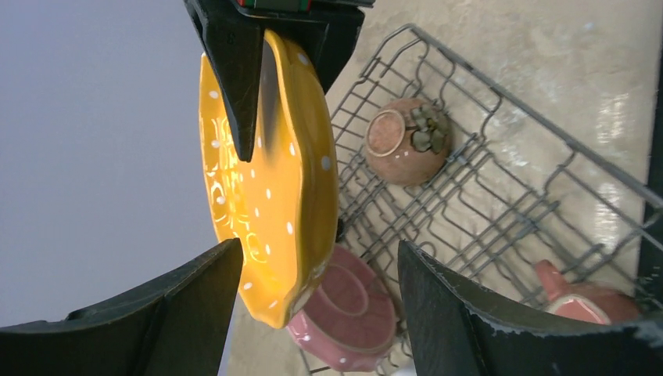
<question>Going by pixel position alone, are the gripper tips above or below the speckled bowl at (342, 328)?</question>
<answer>Above</answer>
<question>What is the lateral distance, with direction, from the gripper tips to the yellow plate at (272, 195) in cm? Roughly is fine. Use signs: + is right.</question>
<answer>-3</answer>
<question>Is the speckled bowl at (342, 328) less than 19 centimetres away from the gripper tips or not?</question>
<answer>No</answer>
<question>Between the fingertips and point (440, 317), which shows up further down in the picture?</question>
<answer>Point (440, 317)</answer>
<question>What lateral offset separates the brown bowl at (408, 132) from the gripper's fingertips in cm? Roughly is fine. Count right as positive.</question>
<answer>+10</answer>
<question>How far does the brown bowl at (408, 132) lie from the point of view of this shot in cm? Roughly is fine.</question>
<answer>44</answer>
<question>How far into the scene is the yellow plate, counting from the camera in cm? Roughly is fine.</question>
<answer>20</answer>
